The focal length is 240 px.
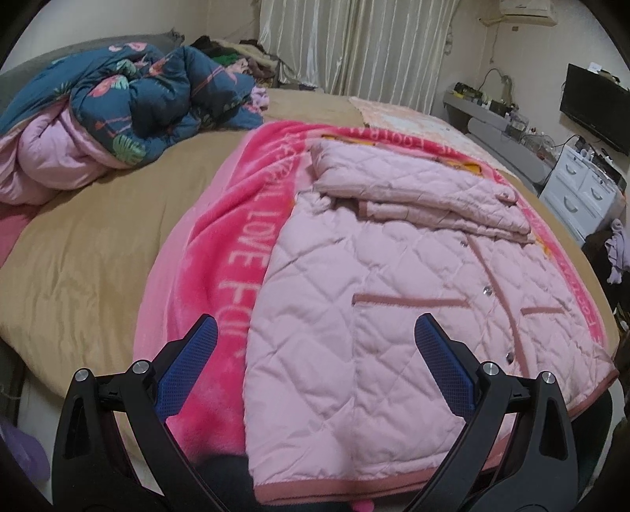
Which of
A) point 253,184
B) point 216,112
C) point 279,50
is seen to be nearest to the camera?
point 253,184

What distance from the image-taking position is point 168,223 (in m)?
0.357

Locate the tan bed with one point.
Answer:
(91, 252)

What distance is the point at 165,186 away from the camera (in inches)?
17.58

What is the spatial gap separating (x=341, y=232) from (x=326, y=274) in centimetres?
8.3

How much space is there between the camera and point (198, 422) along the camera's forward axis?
0.142m

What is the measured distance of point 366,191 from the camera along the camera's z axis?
1.129ft

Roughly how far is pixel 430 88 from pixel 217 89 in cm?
269.9

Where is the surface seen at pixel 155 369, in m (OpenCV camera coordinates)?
(-0.055, 0.041, 0.064)

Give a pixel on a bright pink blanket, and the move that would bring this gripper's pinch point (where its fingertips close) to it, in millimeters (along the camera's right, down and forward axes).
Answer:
(236,244), offset (-103, -42, 180)

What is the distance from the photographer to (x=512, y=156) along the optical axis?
136.5 centimetres

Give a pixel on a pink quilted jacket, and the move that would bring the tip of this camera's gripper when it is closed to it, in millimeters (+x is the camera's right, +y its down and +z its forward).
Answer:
[394,315], offset (76, 27, 85)

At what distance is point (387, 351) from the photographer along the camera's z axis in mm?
192

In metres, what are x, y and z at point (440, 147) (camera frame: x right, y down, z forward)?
(0.432, -0.355, 0.702)

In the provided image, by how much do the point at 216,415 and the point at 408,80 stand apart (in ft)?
10.362

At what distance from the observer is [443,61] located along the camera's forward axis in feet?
6.329

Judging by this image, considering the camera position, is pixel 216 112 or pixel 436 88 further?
pixel 436 88

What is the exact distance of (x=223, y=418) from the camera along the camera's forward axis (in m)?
0.146

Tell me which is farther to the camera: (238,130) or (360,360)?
(238,130)

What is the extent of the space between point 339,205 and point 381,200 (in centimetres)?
6.4

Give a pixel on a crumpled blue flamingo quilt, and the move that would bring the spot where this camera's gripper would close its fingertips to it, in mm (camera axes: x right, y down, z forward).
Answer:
[130,102], offset (-514, -446, 302)
